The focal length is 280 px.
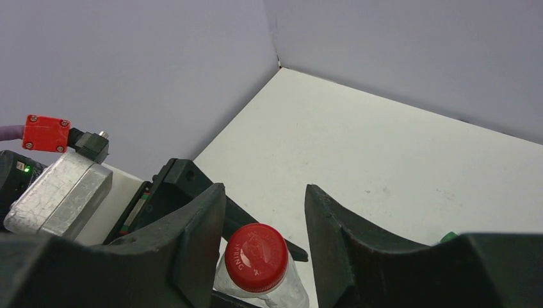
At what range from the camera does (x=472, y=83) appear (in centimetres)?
58.5

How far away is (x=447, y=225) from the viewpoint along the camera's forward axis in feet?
1.76

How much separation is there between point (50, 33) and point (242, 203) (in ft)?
1.60

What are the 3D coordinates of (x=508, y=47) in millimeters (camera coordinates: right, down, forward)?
(432, -192, 496)

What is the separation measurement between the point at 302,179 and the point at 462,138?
1.248 feet

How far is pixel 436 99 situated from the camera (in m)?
0.67

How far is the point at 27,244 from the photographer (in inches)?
1.29

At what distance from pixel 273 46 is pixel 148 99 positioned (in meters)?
0.45

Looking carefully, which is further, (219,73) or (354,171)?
(219,73)

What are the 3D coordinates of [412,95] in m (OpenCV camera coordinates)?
(0.365, -0.148, 0.704)

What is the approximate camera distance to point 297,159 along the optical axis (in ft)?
2.34

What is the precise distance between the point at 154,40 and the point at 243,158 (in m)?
0.35

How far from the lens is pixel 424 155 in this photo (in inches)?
24.92

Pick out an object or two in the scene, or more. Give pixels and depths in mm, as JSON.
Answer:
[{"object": "red cap", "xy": [259, 256], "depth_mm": 135}]

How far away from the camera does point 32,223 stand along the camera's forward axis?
12.3cm

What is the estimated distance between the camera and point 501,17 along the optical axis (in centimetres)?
47.0

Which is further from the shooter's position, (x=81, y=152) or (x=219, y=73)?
(x=219, y=73)

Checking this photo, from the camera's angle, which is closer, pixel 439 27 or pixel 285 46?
pixel 439 27
